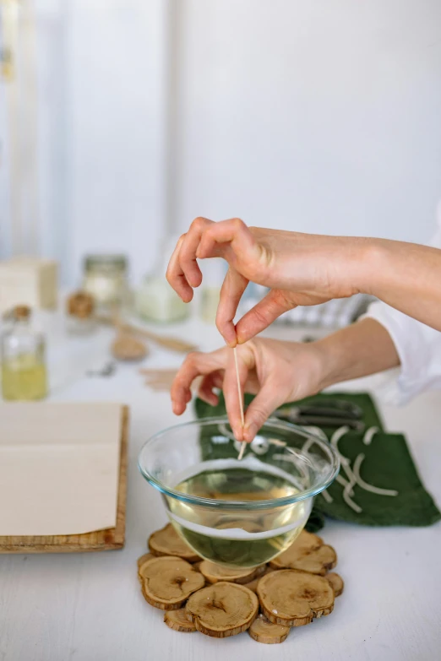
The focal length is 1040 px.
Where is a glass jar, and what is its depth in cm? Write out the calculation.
Pixel: (160, 294)
Opposite edges: (160, 322), (166, 241)
Apparent size = sqrt((166 - 160)^2 + (322 - 241)^2) = 81 px
Physical size: about 13.7 cm
Distance from the camera = focal length * physical size / apparent size = 1040 * 13.7 / 81 = 175.9 cm
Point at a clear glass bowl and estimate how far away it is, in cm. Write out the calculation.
Pixel: (238, 488)
Opposite edges: (144, 476), (323, 490)
Apparent size = sqrt((323 - 144)^2 + (490 - 476)^2) = 180 px
Physical size: about 17.7 cm
Distance from the camera = focal length * physical size / apparent size = 1040 * 17.7 / 180 = 102.3 cm
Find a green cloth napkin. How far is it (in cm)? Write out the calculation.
Pixel: (372, 472)
Opposite edges: (195, 401), (440, 514)
Apparent size = sqrt((440 - 195)^2 + (514 - 401)^2) = 270 px
Physical size: about 28.7 cm
Distance from the camera = focal length * physical size / apparent size = 1040 * 28.7 / 270 = 110.5 cm
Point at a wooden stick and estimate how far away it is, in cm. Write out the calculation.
Pixel: (149, 335)
Opposite edges: (95, 316), (193, 350)
Apparent size = sqrt((193 - 95)^2 + (350 - 316)^2) = 104 px
Physical size: about 16.2 cm
Distance from the camera = focal length * physical size / apparent size = 1040 * 16.2 / 104 = 162.0 cm
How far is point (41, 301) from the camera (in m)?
1.773
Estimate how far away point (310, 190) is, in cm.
144.2
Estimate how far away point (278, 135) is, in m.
1.508
